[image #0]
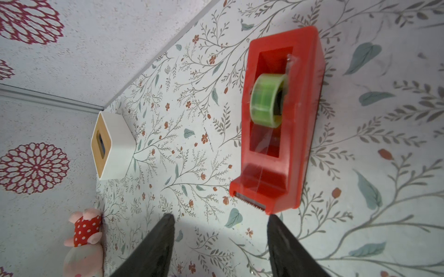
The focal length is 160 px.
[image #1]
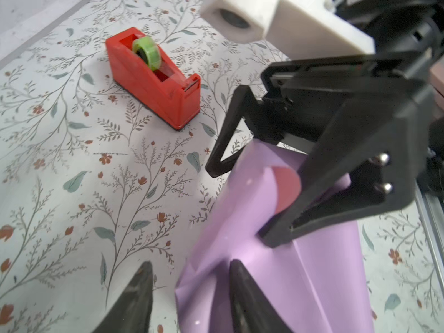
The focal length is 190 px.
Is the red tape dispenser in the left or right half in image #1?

left

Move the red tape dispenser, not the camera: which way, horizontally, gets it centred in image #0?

left

